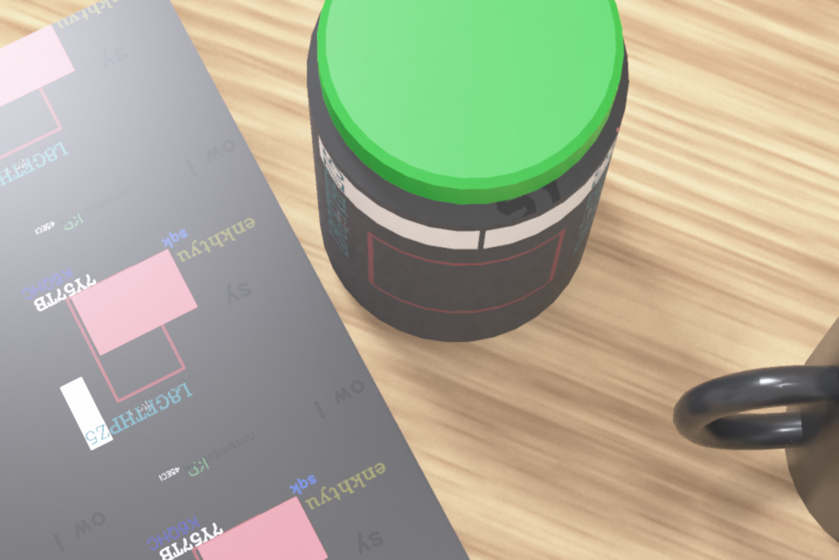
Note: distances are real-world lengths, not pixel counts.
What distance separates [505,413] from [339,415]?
47 millimetres

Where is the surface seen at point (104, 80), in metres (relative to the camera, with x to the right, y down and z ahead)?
(-0.089, -0.057, 0.652)

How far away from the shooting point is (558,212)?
1.789ft

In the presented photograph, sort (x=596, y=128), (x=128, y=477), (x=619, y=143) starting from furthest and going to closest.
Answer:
(x=619, y=143) → (x=128, y=477) → (x=596, y=128)

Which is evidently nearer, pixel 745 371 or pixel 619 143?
pixel 745 371

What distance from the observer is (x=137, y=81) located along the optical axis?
65.2 cm

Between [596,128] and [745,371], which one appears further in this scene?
[745,371]

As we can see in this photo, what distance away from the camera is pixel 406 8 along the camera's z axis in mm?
527

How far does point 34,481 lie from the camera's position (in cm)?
62.0

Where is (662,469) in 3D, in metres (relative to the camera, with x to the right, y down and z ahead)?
(0.067, 0.052, 0.635)

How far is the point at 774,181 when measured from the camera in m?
0.658

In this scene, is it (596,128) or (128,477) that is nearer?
(596,128)

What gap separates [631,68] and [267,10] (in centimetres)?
10.7

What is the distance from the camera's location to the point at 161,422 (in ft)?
2.051

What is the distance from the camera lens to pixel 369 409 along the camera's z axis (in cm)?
62.7

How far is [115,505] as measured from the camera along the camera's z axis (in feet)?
2.030

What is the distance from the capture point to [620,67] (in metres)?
0.525

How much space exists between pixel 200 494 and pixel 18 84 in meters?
0.129

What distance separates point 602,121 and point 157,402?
6.60 inches

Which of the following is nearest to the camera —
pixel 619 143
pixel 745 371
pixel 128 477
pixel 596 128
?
pixel 596 128

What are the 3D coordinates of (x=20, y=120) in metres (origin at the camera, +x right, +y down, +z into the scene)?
(-0.112, -0.045, 0.648)

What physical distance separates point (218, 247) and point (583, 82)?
0.153m

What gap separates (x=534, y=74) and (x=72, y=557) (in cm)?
19.3
